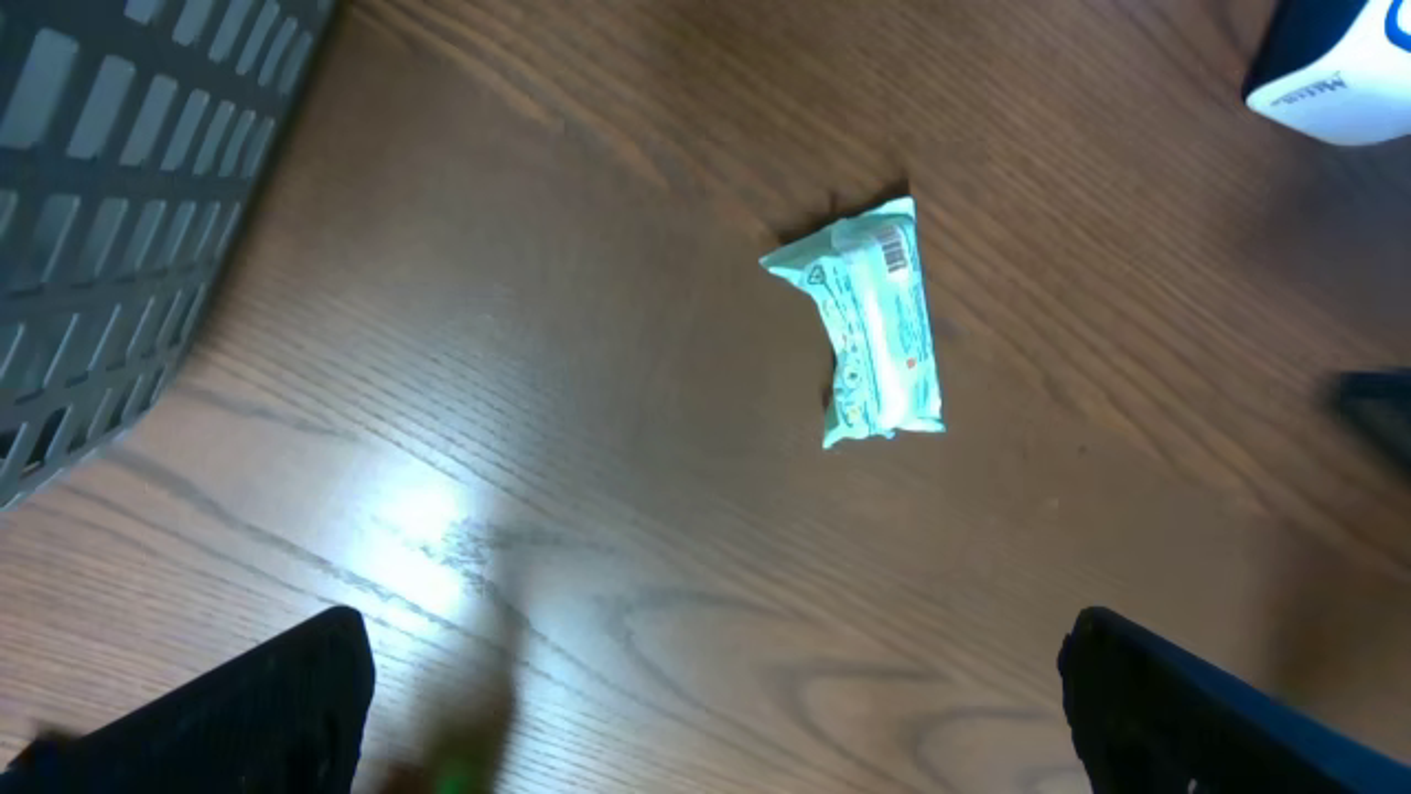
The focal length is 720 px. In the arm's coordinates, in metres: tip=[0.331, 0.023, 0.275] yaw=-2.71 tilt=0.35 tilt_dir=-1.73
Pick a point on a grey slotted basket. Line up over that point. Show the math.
Grey slotted basket: pixel (148, 84)
Going straight down, the gripper lands at: (599, 371)
Error right in the picture ~ -0.126 m
Error up in the picture ~ 0.099 m
Picture right, in the arm's axes = (cos(yaw), sin(yaw)) = (cos(-2.71), sin(-2.71)) = (-0.908, -0.418)
Picture up, in the arm's axes = (-sin(yaw), cos(yaw)) = (0.418, -0.908)
Move = error right * picture right + error up * picture up = -0.126 * (-0.908, -0.418) + 0.099 * (0.418, -0.908) = (0.156, -0.037) m
Target = tip + move = (0.331, 0.023) + (0.156, -0.037) = (0.487, -0.014) m
Distance to move = sqrt(0.156**2 + (-0.037)**2) = 0.160 m
Already lined up (within 0.02 m)? 0.160 >= 0.02, so no
